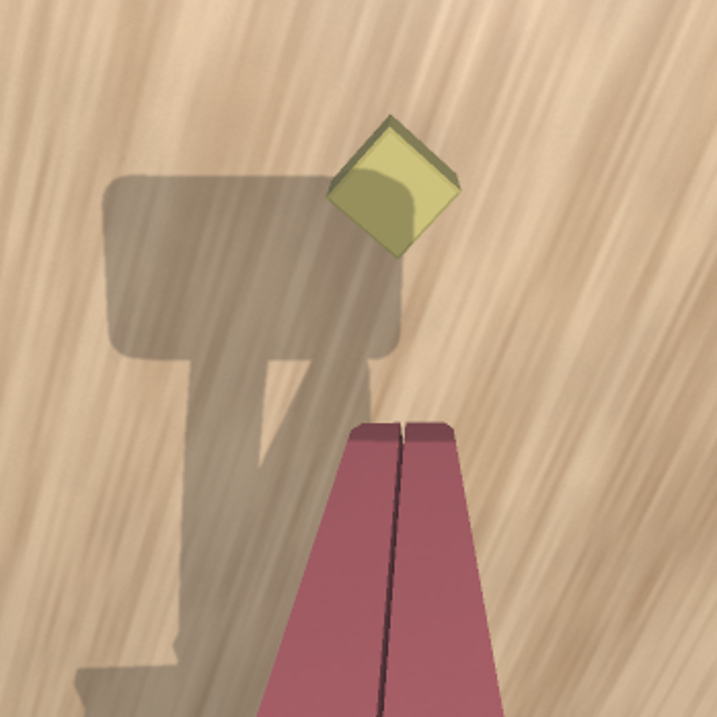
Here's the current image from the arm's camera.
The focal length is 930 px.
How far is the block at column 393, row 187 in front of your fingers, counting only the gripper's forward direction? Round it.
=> 4 inches
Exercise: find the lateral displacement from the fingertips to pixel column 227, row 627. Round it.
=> left 3 inches
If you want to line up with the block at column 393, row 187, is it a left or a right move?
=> left
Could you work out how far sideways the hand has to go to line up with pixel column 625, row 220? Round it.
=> right 2 inches
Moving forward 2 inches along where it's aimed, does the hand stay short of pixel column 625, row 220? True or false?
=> true
